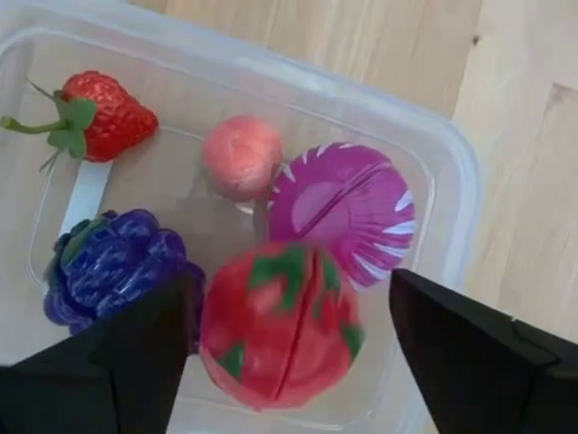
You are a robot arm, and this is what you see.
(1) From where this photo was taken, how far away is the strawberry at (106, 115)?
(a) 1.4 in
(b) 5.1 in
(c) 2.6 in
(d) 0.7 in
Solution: b
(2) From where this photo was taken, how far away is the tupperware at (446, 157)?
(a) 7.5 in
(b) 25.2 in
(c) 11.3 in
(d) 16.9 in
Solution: a
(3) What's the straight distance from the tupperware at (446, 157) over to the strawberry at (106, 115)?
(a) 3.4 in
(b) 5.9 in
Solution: b
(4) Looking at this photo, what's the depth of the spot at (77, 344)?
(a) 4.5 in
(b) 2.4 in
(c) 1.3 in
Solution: b
